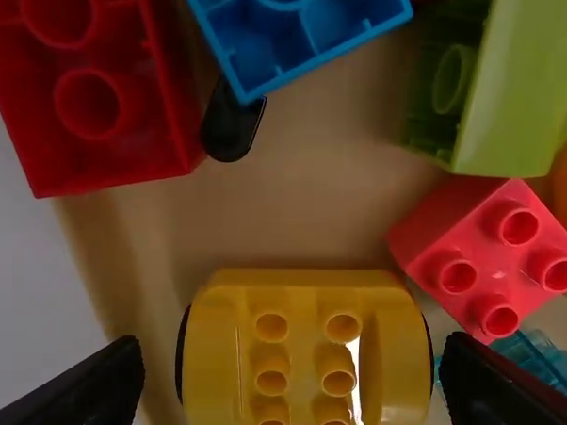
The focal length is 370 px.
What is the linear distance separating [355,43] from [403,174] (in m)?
0.04

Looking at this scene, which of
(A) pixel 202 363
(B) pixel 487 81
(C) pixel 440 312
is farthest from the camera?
(C) pixel 440 312

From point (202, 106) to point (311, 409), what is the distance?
0.263ft

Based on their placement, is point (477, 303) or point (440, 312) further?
point (440, 312)

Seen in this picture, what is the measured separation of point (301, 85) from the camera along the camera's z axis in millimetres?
90

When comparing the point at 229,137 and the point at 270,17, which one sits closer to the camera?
the point at 270,17

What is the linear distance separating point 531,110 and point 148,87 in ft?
0.25

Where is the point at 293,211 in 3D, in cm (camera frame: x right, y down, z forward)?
(0.3, 0.0, 10.0)

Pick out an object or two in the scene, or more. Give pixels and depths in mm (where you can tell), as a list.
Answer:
- see-through teal brick (537, 364)
- cube-like pinkish-red brick (499, 259): 83 mm

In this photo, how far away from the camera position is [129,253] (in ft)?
0.34

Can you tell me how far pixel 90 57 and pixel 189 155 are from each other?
0.086ft

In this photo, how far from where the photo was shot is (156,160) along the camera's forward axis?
0.258ft

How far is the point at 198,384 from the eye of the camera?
8.3 centimetres

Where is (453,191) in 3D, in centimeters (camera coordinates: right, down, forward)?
(4.3, -0.5, 9.1)

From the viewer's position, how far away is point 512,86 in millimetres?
65

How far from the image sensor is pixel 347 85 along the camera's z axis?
9.0cm

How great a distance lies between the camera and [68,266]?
0.349 feet

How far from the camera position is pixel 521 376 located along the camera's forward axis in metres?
0.07
